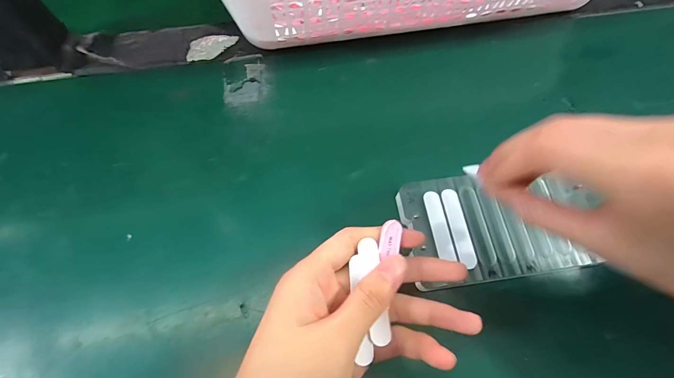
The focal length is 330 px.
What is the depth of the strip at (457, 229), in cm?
20.4
